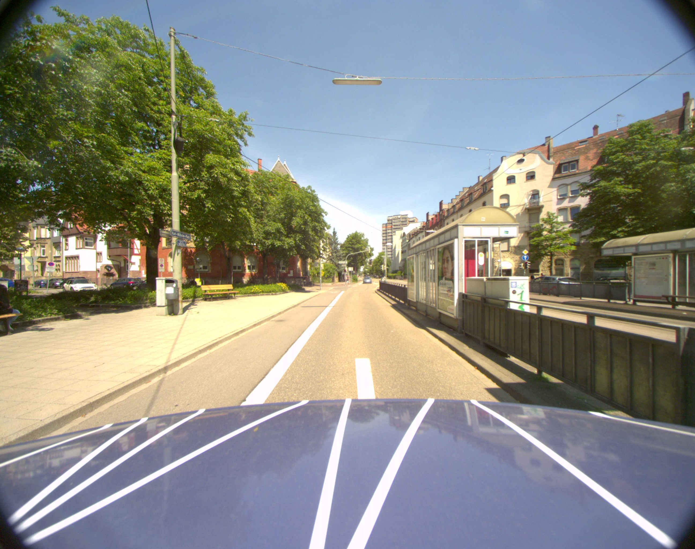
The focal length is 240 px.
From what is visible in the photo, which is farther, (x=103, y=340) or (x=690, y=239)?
(x=690, y=239)

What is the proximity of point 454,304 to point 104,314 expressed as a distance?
1248 cm

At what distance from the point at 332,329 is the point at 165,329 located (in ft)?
16.0

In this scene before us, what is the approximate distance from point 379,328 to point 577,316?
8092 mm

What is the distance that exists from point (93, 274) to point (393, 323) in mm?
56133

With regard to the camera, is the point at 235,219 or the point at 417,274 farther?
the point at 235,219

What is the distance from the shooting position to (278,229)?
20.6 metres

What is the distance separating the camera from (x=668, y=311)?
916cm

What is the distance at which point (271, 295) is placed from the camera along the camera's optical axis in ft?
57.7

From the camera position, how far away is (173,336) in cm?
643

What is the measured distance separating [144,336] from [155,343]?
3.05 feet

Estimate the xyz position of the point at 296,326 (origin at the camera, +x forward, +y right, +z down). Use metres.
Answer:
(8.17, -1.75, 1.64)

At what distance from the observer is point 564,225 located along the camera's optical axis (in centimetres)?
3389

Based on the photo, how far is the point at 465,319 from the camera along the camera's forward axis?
5.30 m

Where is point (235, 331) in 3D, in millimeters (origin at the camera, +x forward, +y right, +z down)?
(7144, -3321, 1583)

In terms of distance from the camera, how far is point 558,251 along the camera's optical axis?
34.4 meters

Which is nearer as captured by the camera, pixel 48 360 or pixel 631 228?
pixel 48 360

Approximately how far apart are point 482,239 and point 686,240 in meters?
8.21

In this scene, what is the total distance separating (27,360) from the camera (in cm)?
447

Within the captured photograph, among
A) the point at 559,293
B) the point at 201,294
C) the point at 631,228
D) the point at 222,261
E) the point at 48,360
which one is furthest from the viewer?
the point at 222,261

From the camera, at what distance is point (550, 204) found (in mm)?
34876

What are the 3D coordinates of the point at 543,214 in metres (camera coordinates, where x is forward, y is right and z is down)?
(35.40, 28.19, -9.10)

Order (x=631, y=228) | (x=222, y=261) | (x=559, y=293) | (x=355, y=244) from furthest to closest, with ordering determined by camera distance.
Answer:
1. (x=355, y=244)
2. (x=222, y=261)
3. (x=631, y=228)
4. (x=559, y=293)
